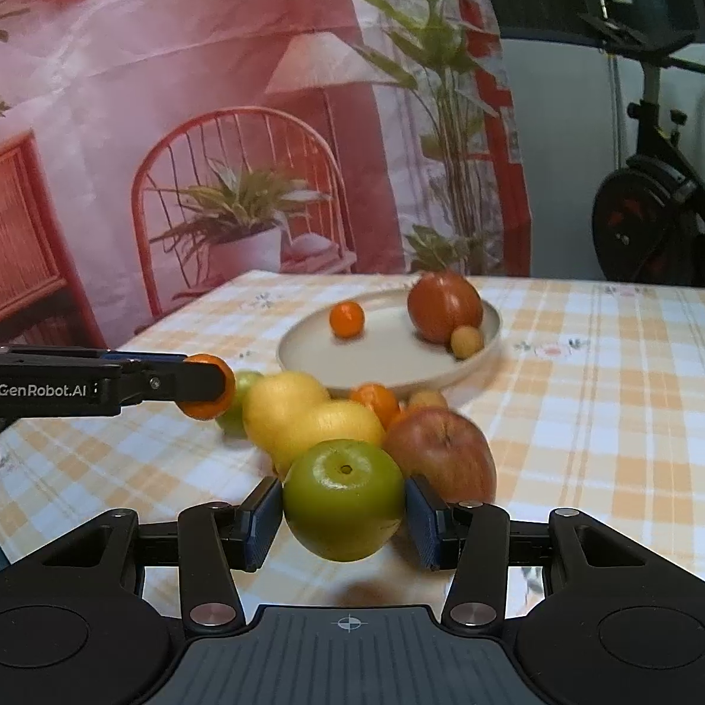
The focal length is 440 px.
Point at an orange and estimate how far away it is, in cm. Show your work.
Position in the image: (346, 318)
Edges: (344, 301), (350, 338)
Apparent span = sqrt((350 - 344)**2 + (338 - 301)**2) = 37 px
Real span ~ 3.6 cm
Depth = focal length * real span / apparent span = 440 * 3.6 / 37 = 42.8 cm
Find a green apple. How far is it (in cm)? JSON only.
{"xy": [342, 492], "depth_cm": 12.9}
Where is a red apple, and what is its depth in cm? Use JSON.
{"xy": [438, 444], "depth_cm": 19.1}
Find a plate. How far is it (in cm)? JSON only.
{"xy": [388, 355], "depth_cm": 38.6}
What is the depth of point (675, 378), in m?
0.268
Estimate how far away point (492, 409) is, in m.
0.294
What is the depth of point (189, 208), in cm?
72.3
